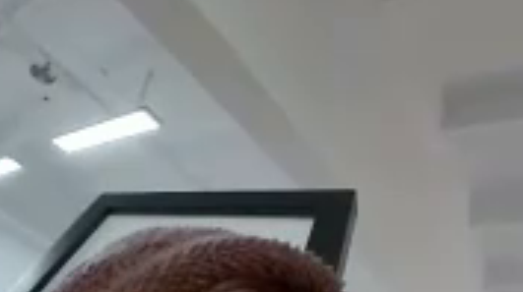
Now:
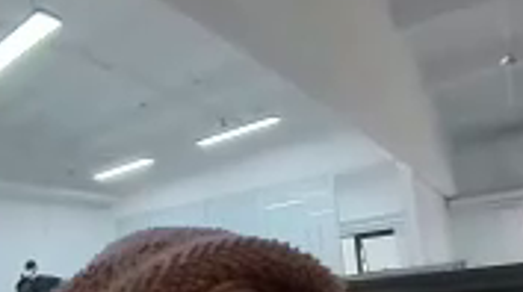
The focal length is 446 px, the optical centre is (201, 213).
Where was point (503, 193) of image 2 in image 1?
out of view
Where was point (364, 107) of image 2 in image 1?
out of view
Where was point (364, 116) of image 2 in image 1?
out of view
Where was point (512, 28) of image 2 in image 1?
out of view
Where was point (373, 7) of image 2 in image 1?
[455, 198]
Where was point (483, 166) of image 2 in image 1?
out of view
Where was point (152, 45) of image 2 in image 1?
[235, 171]
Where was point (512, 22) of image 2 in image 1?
out of view
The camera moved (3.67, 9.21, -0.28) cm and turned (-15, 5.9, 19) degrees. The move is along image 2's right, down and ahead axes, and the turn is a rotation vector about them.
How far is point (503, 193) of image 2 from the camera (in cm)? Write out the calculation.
Same point in image 1: out of view, so can't triangulate
Depth ~ 623.5 cm
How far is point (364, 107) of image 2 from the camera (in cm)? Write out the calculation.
Same point in image 1: out of view, so can't triangulate
Depth ~ 325.4 cm
